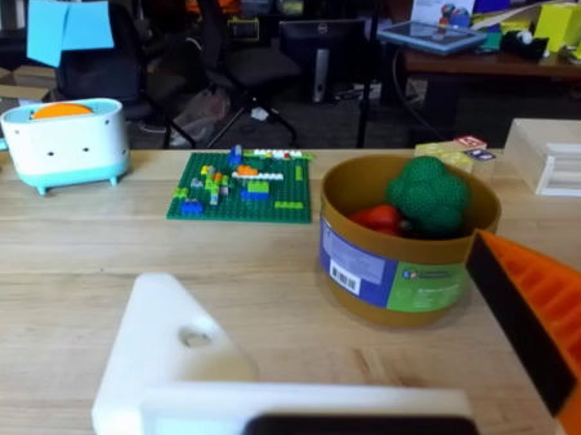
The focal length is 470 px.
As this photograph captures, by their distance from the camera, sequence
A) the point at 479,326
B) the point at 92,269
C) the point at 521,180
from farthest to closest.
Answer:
the point at 521,180 → the point at 92,269 → the point at 479,326

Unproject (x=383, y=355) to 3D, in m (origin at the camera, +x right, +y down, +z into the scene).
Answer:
(0.073, 0.111, 0.382)

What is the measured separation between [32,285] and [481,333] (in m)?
0.41

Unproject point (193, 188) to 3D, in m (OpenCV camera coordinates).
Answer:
(-0.123, -0.037, 0.585)

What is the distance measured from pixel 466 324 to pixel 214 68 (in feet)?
7.62

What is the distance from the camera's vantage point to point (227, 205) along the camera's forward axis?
0.56m

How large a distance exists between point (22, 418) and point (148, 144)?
7.091 ft

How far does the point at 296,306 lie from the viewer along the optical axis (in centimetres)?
42.4

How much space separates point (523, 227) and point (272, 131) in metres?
2.38

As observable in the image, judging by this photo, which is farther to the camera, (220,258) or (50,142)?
(50,142)

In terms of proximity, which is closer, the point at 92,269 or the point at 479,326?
the point at 479,326

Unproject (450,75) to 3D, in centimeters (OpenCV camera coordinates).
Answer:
(50.4, -45.2, 153.7)

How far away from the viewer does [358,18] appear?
3.12 meters

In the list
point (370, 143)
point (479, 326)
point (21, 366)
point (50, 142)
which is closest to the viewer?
point (21, 366)

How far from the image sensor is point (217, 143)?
2664 mm

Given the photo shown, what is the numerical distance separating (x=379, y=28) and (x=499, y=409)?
156.1 centimetres

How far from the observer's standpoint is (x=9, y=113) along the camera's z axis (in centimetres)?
53.4

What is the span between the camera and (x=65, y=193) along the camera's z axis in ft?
1.88

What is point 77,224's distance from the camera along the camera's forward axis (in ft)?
1.70

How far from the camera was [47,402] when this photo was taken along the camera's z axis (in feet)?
1.07

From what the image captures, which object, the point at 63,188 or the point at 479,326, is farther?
the point at 63,188

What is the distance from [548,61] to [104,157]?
144.6 centimetres

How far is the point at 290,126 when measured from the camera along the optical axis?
109.92 inches
